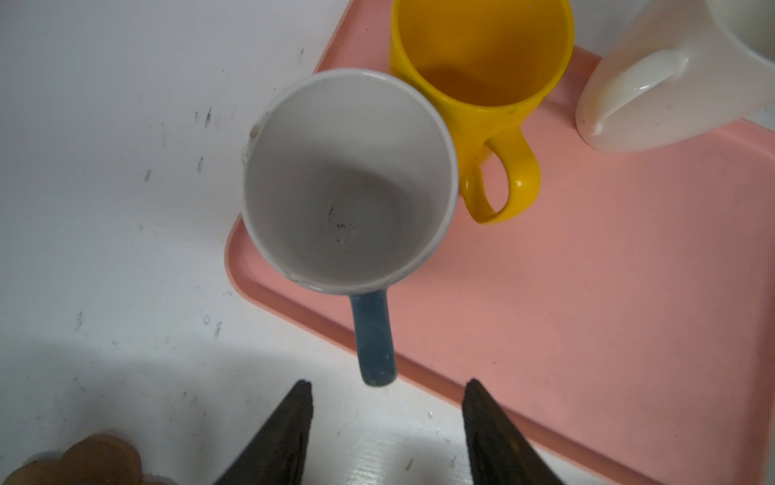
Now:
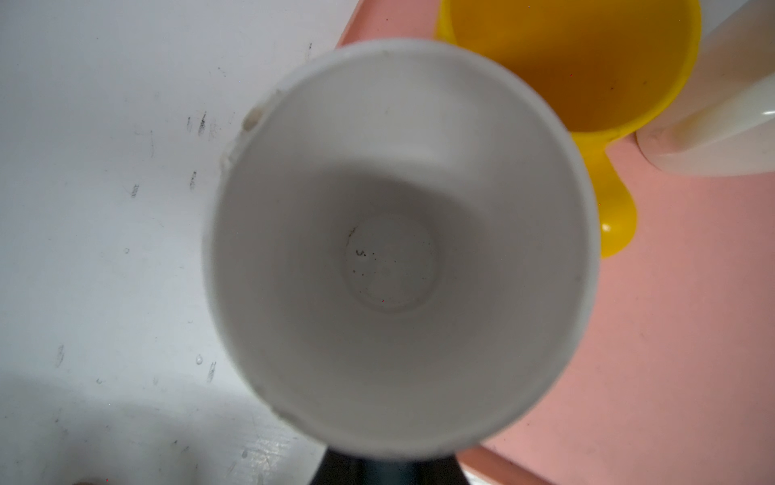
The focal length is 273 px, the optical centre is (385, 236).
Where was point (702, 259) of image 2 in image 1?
[632, 221]
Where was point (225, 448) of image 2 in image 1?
[230, 396]
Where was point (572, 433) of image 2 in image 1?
[531, 368]
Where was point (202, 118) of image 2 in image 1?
[208, 112]
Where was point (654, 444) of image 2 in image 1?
[598, 375]
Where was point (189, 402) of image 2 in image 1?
[197, 358]
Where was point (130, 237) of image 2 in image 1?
[143, 215]
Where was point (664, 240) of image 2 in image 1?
[600, 206]
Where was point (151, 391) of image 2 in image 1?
[163, 349]
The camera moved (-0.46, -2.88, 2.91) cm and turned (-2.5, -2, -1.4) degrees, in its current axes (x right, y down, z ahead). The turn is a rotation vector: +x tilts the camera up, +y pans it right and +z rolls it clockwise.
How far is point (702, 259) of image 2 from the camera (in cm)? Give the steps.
In image 1: (632, 221)
Lens distortion: small
Without the rotation = (632, 221) rotated by (2.5, 2, 1.4) degrees = (651, 215)
Disparity in x = 651 - 702 = -51 px
Pixels from centre = 651 - 385 = 266 px
Depth = (focal length × move right - pixels from centre × move ahead) / disparity = (273 × (-0.46) - 266 × 2.91) / (-51) = (-125.58 - 774.06) / (-51) = -899.64 / (-51) = 17.6 cm
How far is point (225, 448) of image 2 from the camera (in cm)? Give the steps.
In image 1: (230, 396)
Lens distortion: small, but non-square pixels can throw off triangulation
Depth ≈ 16.7 cm
